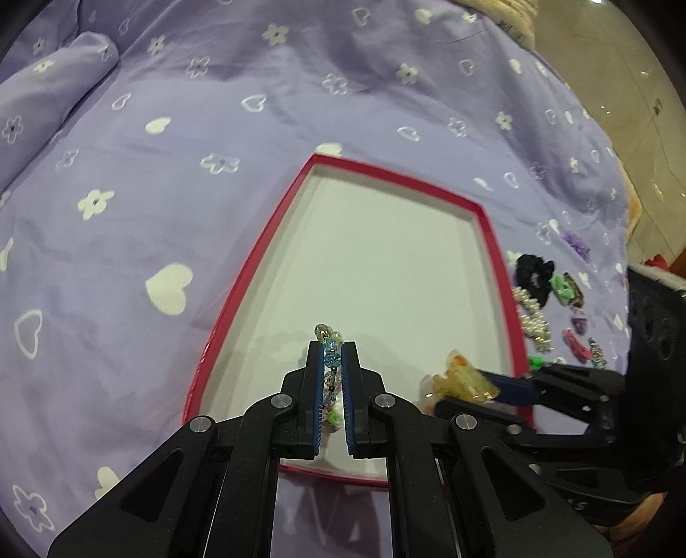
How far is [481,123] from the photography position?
0.412 metres

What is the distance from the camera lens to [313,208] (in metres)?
0.251

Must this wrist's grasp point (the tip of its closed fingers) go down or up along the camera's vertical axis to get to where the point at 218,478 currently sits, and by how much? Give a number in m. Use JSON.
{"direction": "down", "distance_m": 0.022}

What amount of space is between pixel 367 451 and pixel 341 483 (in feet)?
0.237

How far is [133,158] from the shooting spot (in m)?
0.217

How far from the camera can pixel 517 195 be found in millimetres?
387

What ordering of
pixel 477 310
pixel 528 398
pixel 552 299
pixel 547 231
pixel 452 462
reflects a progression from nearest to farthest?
pixel 452 462 → pixel 528 398 → pixel 477 310 → pixel 552 299 → pixel 547 231

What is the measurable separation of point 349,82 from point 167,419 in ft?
1.621

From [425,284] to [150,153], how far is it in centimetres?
32.8

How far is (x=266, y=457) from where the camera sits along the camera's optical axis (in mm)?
54

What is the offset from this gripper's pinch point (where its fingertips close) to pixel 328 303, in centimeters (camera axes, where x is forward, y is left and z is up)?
(6.0, 0.2, 2.0)

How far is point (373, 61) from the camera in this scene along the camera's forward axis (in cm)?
33.3

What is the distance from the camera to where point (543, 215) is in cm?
40.0

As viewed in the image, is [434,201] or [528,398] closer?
[528,398]

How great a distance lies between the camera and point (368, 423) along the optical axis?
7.1 cm

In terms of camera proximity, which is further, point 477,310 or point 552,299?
point 552,299

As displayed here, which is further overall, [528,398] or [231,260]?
[231,260]

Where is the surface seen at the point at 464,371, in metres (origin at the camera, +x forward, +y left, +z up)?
(0.136, -0.079, -0.053)

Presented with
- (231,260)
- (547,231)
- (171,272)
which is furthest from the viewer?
(547,231)

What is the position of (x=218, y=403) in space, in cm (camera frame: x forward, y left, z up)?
(12.9, 6.3, -6.8)

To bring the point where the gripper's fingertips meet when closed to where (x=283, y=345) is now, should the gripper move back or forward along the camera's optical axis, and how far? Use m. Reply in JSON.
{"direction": "forward", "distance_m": 0.033}

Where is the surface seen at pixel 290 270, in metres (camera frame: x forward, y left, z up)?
(0.200, 0.031, 0.009)

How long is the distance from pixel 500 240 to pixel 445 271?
13.6 centimetres

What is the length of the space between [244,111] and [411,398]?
1.278 feet

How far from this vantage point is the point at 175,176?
219mm

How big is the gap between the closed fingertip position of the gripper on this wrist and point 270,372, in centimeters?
4.6

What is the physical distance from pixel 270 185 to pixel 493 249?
239 mm
